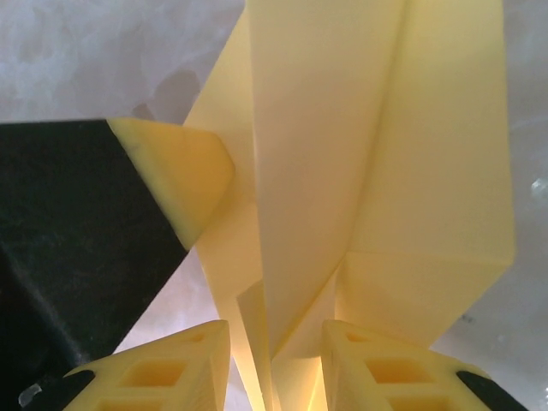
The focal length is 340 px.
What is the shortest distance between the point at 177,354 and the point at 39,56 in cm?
19.6

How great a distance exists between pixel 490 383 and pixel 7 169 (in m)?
0.093

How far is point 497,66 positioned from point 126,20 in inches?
5.86

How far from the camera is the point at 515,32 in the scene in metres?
0.087

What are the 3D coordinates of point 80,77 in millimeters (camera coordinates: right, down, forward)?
(-99, -67, 169)

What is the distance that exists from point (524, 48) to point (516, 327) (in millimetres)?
74

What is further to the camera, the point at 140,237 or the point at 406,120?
the point at 406,120

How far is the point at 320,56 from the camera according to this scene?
0.096 meters

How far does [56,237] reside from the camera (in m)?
0.060

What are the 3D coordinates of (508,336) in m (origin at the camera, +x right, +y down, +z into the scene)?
(0.065, 0.035, 0.092)

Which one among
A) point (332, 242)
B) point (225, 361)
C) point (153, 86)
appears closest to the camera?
point (225, 361)

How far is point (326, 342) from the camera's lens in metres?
0.084

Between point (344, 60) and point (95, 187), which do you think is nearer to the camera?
point (95, 187)

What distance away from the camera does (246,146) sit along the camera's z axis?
0.105 metres

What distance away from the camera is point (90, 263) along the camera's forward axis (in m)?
0.063

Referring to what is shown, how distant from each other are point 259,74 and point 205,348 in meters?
0.078

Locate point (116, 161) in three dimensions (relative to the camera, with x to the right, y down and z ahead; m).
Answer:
(-0.032, -0.010, 0.067)

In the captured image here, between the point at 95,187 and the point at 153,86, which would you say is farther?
the point at 153,86

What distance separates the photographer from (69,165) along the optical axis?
6.2 cm

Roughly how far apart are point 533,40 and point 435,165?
38 millimetres

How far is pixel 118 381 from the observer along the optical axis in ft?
0.197

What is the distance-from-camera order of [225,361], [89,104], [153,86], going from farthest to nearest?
[89,104] → [153,86] → [225,361]

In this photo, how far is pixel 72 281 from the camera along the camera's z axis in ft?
0.202
